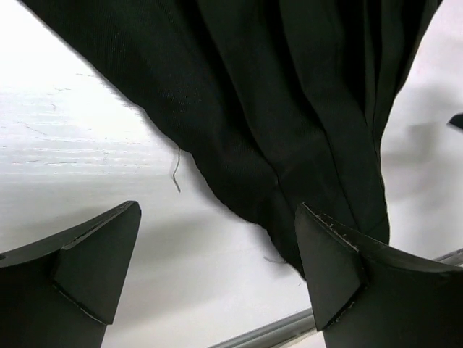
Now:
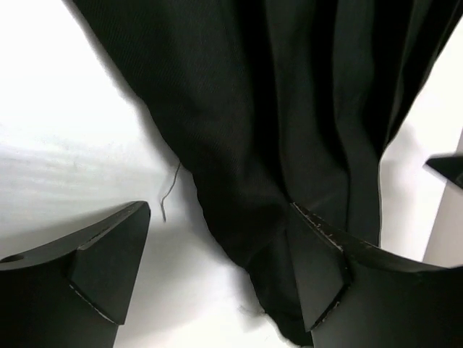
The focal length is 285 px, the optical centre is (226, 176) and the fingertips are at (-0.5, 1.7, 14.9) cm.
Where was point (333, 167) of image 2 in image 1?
[309, 128]
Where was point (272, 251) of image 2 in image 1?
[273, 204]
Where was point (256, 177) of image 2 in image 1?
[237, 148]
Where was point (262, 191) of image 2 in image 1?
[245, 157]
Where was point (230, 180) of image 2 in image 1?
[216, 152]
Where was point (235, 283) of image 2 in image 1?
[255, 237]
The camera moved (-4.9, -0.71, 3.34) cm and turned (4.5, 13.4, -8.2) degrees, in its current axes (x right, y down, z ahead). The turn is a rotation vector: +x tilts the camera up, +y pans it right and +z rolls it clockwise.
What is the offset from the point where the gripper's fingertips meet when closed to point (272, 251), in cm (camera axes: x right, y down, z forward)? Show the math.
Same point in image 1: (273, 204)
Lens distortion: small
Corrected for the turn = (273, 204) rotated by (-4.5, -13.4, 8.2) degrees = (200, 228)
Shift in x = 200 - 272 = -72 px
Pixels from centre = 200 - 226 = -26 px
Depth = (focal length * move right - pixels from centre * move ahead) / shift = (285 * (-4.9) - (-26) * 3.34) / (-72) = (-1396.5 - (-86.84)) / (-72) = -1309.66 / (-72) = 18.2 cm
Right of the camera = (x - centre x) * depth / focal length = (272 - 226) * 18.2 / 285 = 2.9 cm
Down from the camera = (y - centre y) * depth / focal length = (251 - 176) * 18.2 / 285 = 4.8 cm
Offset = (right, down, depth) - fingertips = (2.9, 4.8, 18.2) - (-0.5, 1.7, 14.9) = (3.4, 3.1, 3.3) cm
Between the fingers? no
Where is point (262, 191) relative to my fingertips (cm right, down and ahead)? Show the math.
Same point in image 1: (245, 157)
Lens distortion: small
Corrected for the turn = (245, 157) rotated by (-4.5, -13.4, 8.2) degrees = (179, 177)
Shift in x = 179 - 262 = -83 px
Pixels from centre = 179 - 226 = -47 px
Depth = (focal length * move right - pixels from centre * move ahead) / shift = (285 * (-4.9) - (-47) * 3.34) / (-83) = (-1396.5 - (-156.98)) / (-83) = -1239.52 / (-83) = 14.9 cm
Right of the camera = (x - centre x) * depth / focal length = (262 - 226) * 14.9 / 285 = 1.9 cm
Down from the camera = (y - centre y) * depth / focal length = (191 - 176) * 14.9 / 285 = 0.8 cm
Offset = (right, down, depth) - fingertips = (1.9, 0.8, 14.9) - (-0.5, 1.7, 14.9) = (2.4, -0.9, 0.0) cm
Between the fingers? maybe
